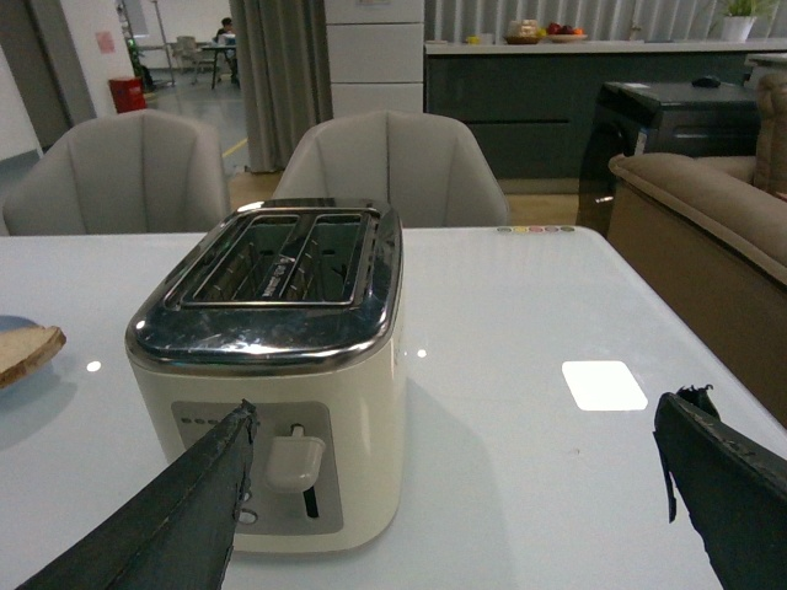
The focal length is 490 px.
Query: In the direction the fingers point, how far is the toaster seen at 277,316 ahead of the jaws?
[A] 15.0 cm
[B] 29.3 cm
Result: A
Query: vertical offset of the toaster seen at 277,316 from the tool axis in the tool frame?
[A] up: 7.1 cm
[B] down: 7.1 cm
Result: B
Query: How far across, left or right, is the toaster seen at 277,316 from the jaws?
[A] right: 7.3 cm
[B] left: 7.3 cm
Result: B
